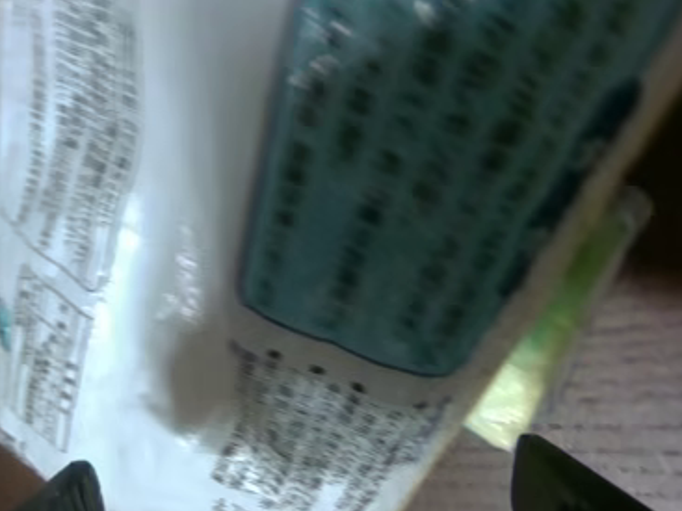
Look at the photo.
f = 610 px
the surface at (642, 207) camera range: 12.1 centimeters
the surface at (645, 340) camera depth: 12.6 centimeters
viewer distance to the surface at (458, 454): 15.2 centimeters
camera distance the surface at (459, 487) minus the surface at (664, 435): 2.6 centimeters
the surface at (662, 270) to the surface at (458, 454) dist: 6.4 centimeters
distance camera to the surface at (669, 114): 11.8 centimeters
